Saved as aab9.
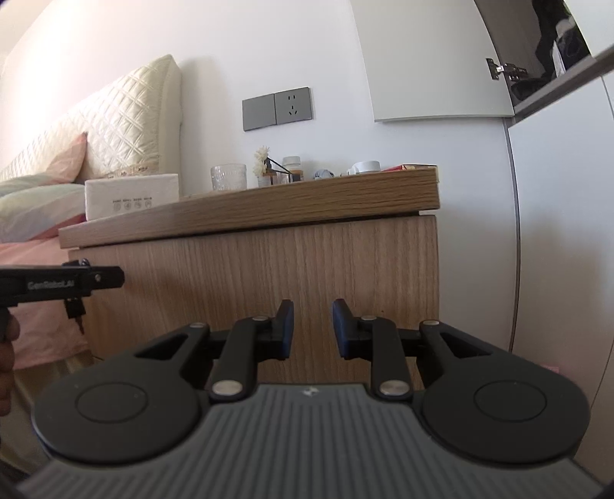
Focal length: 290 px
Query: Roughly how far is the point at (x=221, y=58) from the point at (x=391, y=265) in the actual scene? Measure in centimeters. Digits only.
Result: 74.4
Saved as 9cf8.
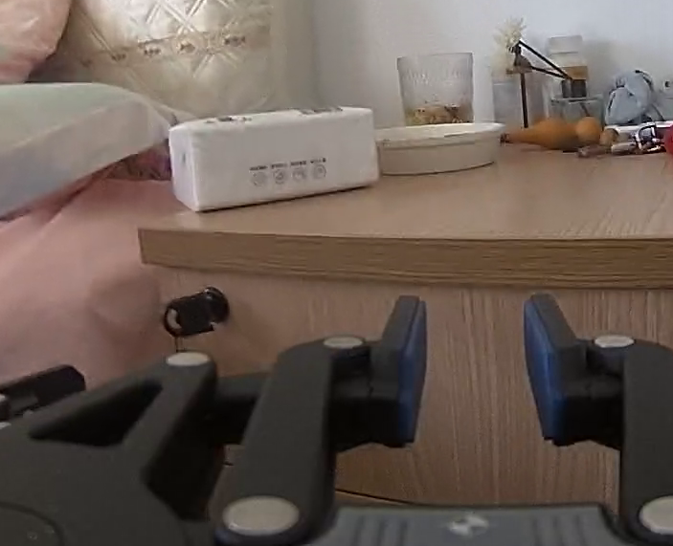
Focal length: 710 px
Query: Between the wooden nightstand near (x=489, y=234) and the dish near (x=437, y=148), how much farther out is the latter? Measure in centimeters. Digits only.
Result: 20.5
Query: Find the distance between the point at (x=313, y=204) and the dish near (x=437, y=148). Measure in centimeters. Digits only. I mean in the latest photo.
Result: 13.4
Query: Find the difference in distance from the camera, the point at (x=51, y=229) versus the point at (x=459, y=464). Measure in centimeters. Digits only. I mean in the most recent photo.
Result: 15.3
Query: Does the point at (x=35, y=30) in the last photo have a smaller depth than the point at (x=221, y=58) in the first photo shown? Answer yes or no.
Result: no
